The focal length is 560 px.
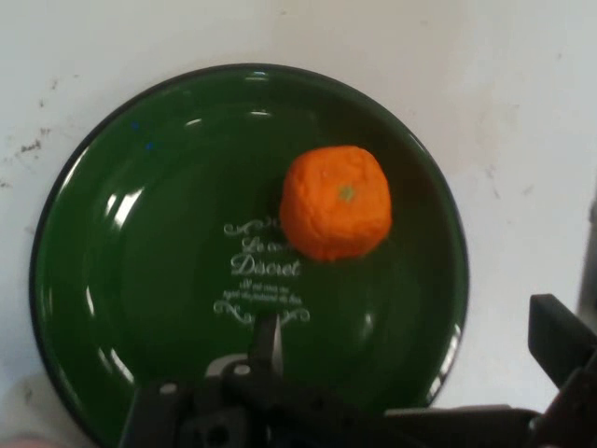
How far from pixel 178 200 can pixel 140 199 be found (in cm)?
2.1

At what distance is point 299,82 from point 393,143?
63 millimetres

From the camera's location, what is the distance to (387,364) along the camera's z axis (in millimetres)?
305

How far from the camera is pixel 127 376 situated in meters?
0.290

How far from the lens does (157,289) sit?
1.005 ft

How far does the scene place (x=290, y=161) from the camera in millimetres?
331

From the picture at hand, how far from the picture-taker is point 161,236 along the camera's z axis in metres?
0.313

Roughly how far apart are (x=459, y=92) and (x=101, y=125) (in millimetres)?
213

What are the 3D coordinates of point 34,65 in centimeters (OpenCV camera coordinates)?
(-15.4, -9.2, 33.2)

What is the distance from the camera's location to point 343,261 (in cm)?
32.1

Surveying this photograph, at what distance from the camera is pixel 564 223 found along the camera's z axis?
1.120ft

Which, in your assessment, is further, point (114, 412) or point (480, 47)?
point (480, 47)

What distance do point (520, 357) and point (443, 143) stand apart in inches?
5.22

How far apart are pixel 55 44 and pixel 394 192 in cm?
21.7

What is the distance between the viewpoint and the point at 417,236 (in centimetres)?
31.9

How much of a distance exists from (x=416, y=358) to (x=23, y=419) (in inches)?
8.07

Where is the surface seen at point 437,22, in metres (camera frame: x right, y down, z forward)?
(0.088, -0.128, 0.363)

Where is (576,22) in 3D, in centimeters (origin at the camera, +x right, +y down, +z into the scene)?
(18.1, -13.1, 37.2)

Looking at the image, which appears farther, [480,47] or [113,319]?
[480,47]

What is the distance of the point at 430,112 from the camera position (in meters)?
0.349
